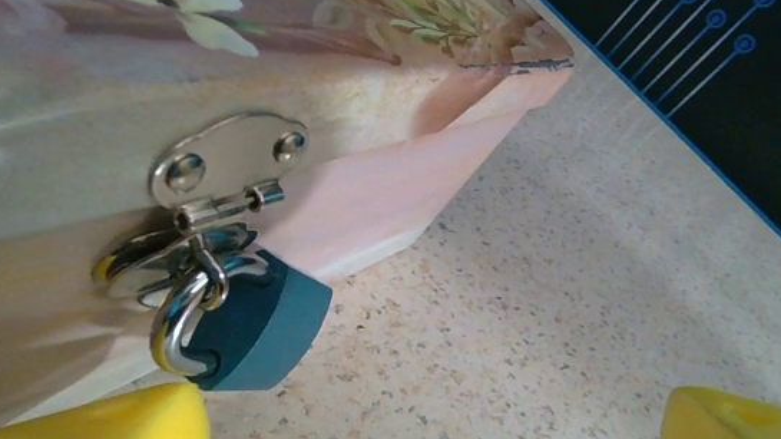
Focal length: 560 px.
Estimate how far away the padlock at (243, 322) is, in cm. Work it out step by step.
Physical size ~ 2.2 cm
Edge pixels: (203, 389), (280, 261)
Size in pixels = sqrt((280 - 203)**2 + (389 - 261)**2) = 149 px
Depth = focal length * physical size / size in pixels = 560 * 2.2 / 149 = 8.3 cm
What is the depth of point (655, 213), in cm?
35.7
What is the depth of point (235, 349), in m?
0.082
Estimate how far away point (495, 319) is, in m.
0.198
